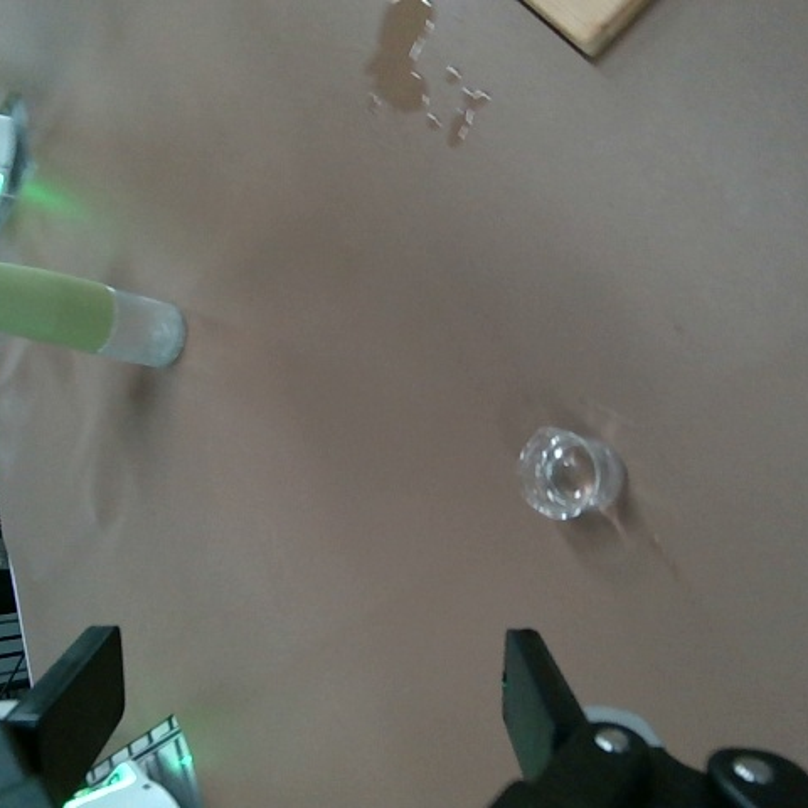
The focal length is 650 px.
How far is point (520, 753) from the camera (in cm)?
13.5
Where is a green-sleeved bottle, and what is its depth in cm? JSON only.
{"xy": [58, 312], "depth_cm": 60.0}
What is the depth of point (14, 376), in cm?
94.7
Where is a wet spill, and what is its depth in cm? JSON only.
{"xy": [414, 78], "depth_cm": 54.6}
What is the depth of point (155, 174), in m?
0.778
